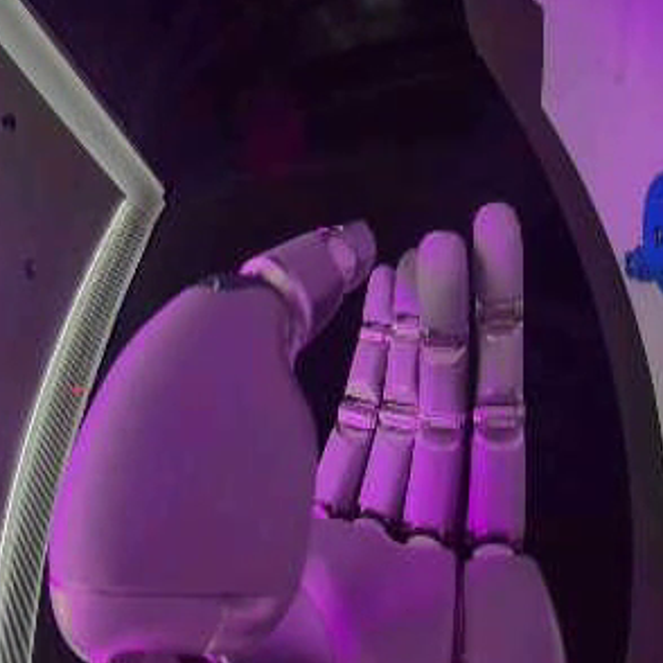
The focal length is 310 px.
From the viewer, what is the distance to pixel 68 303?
1166 mm

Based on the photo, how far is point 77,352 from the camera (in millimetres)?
1148

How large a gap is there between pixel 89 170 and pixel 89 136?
18.1 cm

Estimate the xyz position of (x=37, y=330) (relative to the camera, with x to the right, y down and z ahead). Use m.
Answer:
(-1.383, -0.011, 1.009)

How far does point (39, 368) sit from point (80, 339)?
0.24 m

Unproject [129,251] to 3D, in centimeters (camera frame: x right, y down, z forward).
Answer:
(-111.0, -36.6, 142.7)

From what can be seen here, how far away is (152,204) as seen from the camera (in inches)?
61.53

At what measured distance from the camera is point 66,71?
1.12 m

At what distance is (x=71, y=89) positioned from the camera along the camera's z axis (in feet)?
3.80

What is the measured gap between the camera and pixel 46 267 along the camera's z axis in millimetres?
1068

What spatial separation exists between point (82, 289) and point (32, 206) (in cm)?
45.8

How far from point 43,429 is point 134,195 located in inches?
46.43

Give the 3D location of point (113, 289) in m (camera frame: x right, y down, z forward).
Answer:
(-1.135, -0.183, 1.330)

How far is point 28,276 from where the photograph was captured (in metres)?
0.98

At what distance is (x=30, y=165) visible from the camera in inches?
38.82

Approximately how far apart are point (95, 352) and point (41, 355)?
0.920 feet

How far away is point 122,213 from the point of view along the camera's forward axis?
4.759 feet
